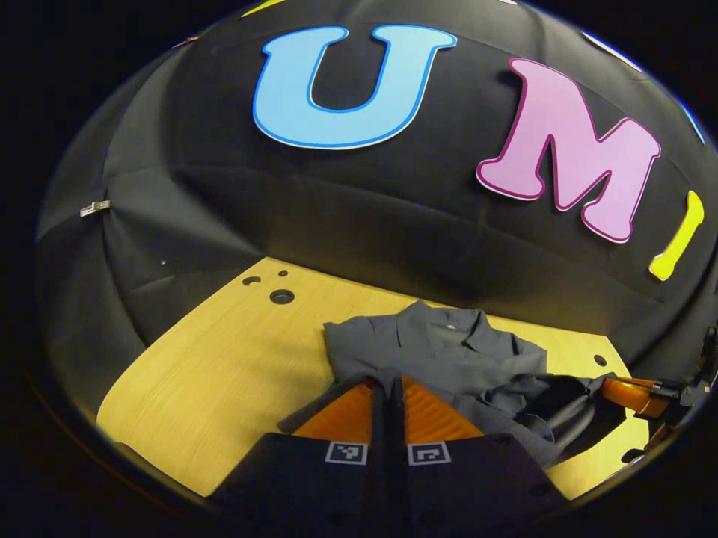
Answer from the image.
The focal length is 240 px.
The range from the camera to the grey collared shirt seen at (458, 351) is 40.6 cm.
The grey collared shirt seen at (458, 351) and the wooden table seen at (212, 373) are 44.3 cm apart.
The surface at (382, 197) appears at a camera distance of 39.1 cm.
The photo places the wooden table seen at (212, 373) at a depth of 29.4 cm.
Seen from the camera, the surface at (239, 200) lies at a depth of 48.0 cm.
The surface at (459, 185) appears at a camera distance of 33.4 cm.
